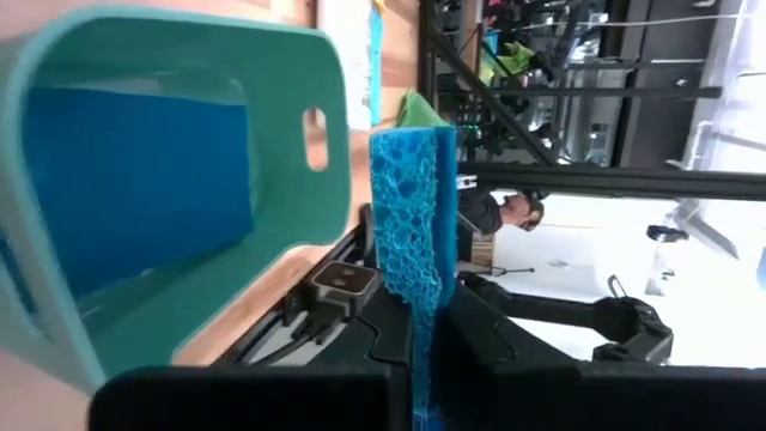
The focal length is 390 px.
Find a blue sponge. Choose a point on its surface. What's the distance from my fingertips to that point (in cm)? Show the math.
Where the fingertips would meet: at (421, 287), depth ≈ 11.0 cm
Blue sponge: at (413, 163), depth ≈ 7.5 cm
Ahead = object depth - fingertip depth = 7.5 - 11.0 = -3.5 cm
Right of the fingertips ≈ -0.5 cm
Down from the fingertips ≈ -3.0 cm
Straight-line distance = √(ahead² + right² + down²) = √((-3.5)² + (-0.5)² + (-3.0)²) = 4.6 cm
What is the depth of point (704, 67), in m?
4.25
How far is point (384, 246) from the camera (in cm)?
8.0
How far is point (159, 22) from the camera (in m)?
0.09
